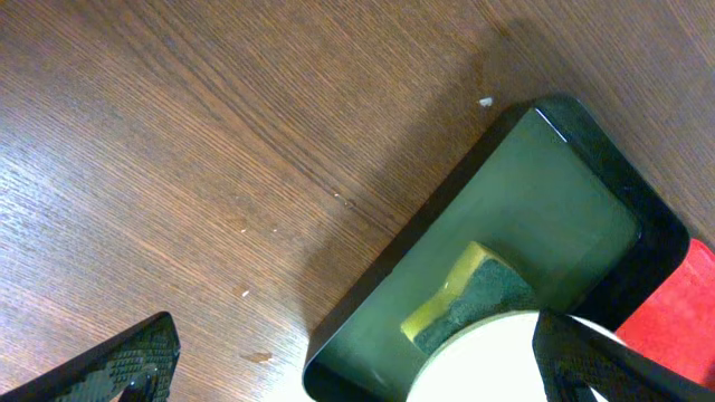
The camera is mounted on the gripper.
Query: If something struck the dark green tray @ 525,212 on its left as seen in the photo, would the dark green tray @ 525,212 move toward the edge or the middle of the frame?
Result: The edge
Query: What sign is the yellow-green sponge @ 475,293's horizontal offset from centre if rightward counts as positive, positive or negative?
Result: Positive
